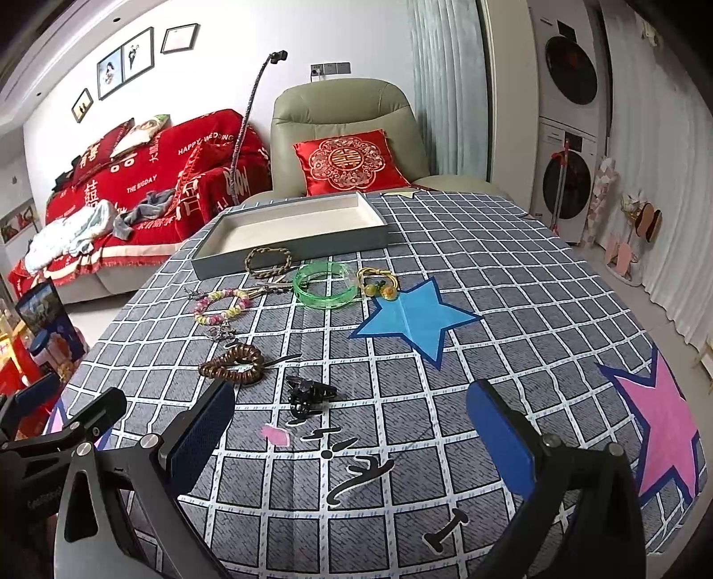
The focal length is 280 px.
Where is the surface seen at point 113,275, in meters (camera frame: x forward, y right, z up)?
(1.099, -1.310, 0.160)

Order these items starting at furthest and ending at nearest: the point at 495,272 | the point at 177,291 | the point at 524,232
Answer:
the point at 524,232
the point at 177,291
the point at 495,272

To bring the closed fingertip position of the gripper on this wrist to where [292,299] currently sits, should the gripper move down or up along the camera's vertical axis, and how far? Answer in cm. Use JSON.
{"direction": "up", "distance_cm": 4.2}

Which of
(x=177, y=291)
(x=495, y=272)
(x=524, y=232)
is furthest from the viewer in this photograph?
(x=524, y=232)

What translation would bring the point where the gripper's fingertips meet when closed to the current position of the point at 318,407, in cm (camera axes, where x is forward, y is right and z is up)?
(6.8, -2.4, -4.2)

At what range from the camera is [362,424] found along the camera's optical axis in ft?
0.598

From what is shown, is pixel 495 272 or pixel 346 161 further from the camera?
pixel 346 161

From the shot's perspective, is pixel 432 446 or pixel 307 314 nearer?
pixel 432 446

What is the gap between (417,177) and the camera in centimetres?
121.1

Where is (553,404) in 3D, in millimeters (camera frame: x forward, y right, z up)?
(168, 168, -82)

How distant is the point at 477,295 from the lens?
290mm

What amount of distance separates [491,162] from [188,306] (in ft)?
4.163

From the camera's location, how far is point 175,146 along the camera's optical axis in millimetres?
1287

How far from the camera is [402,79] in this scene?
133.2 centimetres

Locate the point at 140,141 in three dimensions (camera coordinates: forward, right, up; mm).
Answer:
(1188, -1400, 1094)

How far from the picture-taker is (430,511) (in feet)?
0.413

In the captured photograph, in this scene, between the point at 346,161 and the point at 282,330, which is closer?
the point at 282,330

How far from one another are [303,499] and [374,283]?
9.43 inches

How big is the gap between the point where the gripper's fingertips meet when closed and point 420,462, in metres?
0.084

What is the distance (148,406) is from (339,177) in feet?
3.274

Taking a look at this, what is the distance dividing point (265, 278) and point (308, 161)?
2.932ft

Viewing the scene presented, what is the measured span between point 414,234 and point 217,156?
118.1 centimetres

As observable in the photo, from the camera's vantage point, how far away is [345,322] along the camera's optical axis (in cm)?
27.2

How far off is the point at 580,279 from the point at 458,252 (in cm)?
20.4

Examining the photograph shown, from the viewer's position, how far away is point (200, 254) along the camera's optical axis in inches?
15.08

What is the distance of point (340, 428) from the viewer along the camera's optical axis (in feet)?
0.595

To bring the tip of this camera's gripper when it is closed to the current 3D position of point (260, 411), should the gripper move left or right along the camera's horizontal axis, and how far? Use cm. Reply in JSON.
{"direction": "left", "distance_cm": 7.0}
